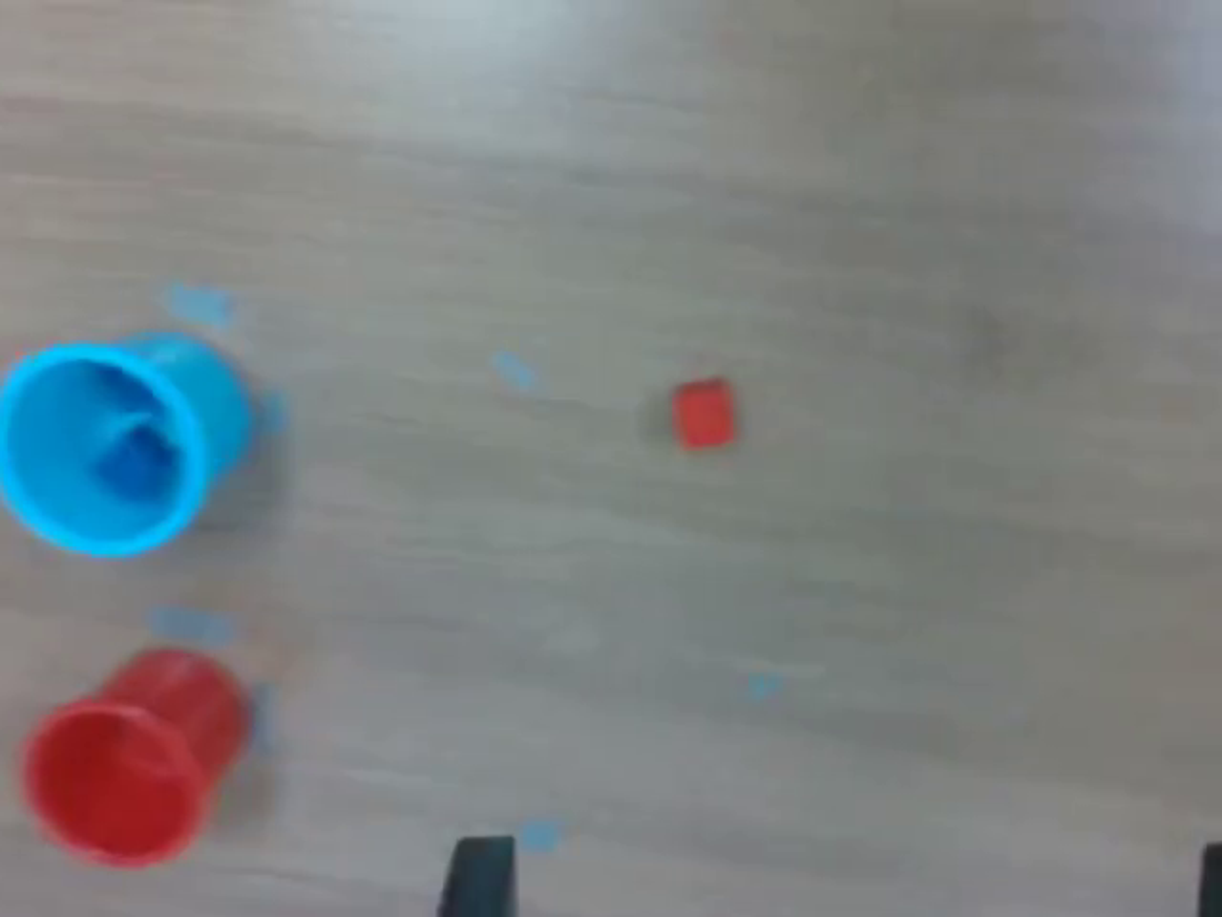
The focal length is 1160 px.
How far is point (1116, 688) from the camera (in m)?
0.59
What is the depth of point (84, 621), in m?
0.64
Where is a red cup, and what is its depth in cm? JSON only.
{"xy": [125, 765], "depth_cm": 65.0}
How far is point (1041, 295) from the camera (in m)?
0.53
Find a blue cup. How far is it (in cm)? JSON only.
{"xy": [121, 430], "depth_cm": 58.9}
